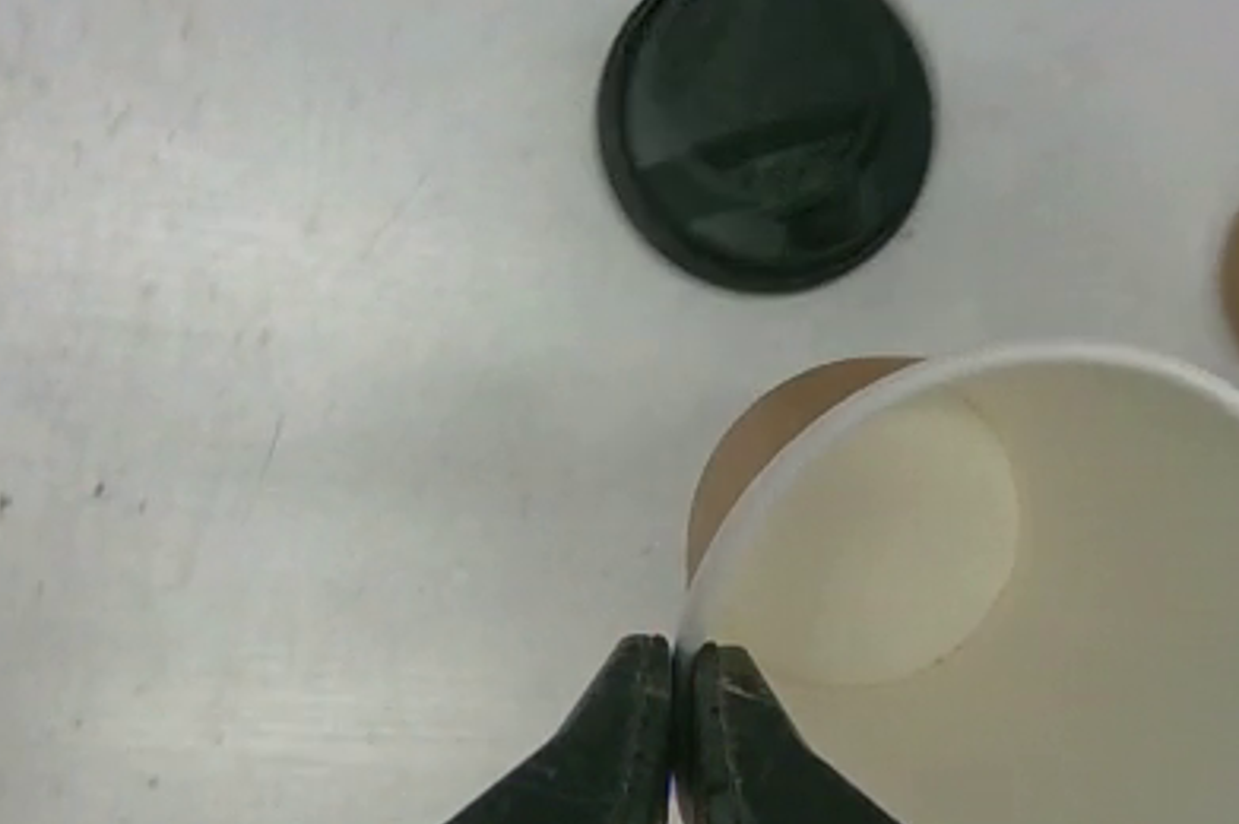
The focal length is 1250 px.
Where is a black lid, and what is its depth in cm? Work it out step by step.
Pixel: (762, 96)
Edges: (600, 118), (930, 118)
Size in pixels = 930 - 600 = 330 px
Real size: about 8.6 cm
Distance = focal length * real size / size in pixels = 1250 * 8.6 / 330 = 32.6 cm
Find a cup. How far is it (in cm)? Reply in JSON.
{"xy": [1044, 587], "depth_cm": 21.6}
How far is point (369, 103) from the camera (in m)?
0.32
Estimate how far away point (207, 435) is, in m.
0.32
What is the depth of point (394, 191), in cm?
32.5
